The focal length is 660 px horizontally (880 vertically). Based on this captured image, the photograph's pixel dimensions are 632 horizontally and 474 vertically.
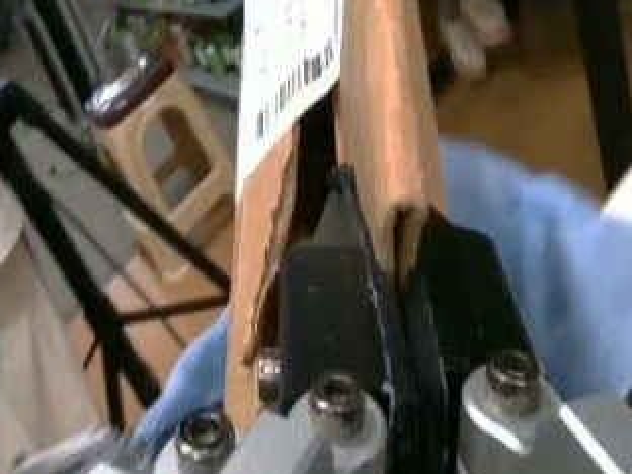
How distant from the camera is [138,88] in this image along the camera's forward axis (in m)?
2.086

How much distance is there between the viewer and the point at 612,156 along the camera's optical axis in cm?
120.7

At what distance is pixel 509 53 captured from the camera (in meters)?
2.133

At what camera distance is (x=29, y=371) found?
29.24 inches

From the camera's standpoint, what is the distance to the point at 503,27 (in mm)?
1841

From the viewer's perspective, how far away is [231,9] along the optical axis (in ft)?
8.680

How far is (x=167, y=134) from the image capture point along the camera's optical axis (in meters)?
2.597

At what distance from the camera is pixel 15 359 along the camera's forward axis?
2.395 ft

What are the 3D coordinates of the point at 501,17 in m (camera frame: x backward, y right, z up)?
(-1.843, 0.525, 0.467)

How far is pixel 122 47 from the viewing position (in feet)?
13.085
